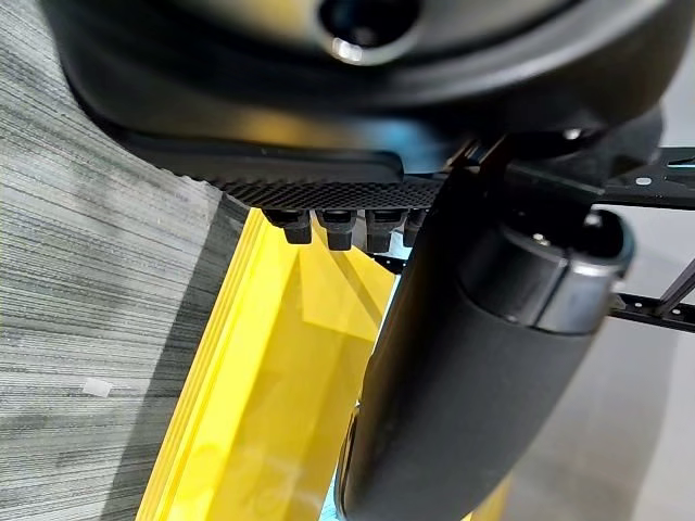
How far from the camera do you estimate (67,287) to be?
1.542 ft

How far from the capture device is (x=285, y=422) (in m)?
0.60

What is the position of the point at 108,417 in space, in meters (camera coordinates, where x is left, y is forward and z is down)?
(0.417, 0.535, 0.236)

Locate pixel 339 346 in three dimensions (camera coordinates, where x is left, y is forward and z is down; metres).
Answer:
(0.051, 0.688, 0.155)

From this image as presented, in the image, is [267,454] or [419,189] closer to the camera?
[419,189]

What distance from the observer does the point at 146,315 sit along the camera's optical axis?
0.56 meters

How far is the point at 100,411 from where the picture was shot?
525 mm

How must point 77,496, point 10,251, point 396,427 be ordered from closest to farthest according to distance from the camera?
point 396,427, point 10,251, point 77,496

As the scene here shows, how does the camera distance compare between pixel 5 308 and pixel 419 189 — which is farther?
pixel 5 308

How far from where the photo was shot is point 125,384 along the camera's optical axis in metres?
0.55

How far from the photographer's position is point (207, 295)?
632 millimetres

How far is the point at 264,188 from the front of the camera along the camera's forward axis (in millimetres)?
77

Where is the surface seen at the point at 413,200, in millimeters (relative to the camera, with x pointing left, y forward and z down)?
(-13, 85, -19)

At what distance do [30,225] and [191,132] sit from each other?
55.9cm

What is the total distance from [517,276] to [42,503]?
751 millimetres

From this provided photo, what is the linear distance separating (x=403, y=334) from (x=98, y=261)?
1.942 ft

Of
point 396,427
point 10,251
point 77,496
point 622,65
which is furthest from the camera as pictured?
point 77,496

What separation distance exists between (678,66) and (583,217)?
0.87 inches

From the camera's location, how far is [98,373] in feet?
1.69

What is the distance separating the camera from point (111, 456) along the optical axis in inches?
21.46

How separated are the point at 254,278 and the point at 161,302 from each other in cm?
20.1

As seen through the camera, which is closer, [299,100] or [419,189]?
[299,100]

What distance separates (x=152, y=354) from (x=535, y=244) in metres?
0.67
